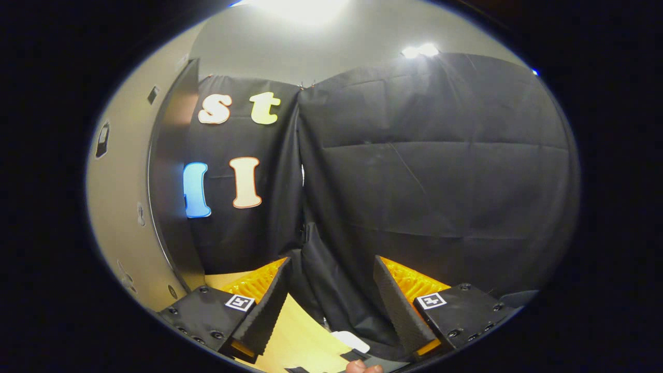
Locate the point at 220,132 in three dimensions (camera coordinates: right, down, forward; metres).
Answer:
(-0.592, -0.348, 0.674)

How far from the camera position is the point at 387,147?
0.610 m

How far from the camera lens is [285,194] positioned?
0.917 meters

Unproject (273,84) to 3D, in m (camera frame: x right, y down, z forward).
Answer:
(-0.414, -0.830, 0.861)

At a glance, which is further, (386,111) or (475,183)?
(386,111)

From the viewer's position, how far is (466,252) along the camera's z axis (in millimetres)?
421

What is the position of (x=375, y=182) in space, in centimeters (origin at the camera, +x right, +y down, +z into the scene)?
(16.9, -3.9, 65.3)

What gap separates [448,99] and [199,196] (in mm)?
1164

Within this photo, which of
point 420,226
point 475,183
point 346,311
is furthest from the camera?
point 346,311

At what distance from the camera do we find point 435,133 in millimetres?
481

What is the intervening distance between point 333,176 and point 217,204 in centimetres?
61.3

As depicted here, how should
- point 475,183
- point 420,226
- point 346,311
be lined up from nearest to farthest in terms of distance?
point 475,183 < point 420,226 < point 346,311

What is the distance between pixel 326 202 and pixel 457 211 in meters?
0.606

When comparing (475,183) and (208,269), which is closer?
(475,183)

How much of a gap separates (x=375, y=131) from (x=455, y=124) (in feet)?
1.089

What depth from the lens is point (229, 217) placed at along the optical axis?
73.0 centimetres

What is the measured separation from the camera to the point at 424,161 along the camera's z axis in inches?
20.49

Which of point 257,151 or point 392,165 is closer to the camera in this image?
point 392,165

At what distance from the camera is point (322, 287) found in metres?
0.816

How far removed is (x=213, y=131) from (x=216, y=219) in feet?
1.679

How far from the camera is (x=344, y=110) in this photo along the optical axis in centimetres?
72.9

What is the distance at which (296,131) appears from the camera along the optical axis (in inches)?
37.70

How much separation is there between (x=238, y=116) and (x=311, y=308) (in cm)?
141.6
